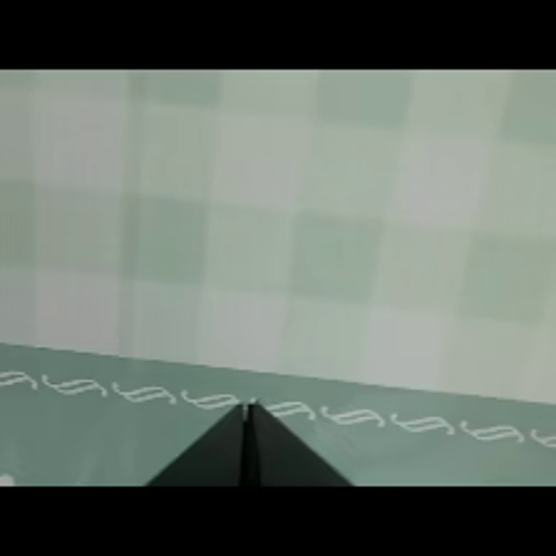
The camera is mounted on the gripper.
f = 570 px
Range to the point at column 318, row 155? Around 26.2 cm.
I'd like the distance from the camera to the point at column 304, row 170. The point at column 304, row 170 sits about 26.4 cm away.
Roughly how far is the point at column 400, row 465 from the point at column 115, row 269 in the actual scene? It's about 18.6 cm.
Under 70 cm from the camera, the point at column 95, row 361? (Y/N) Y.
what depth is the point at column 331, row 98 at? It's 25.4 cm away.
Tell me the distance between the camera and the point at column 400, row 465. That's 31.3 cm.
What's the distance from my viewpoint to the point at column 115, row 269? Around 28.0 cm.
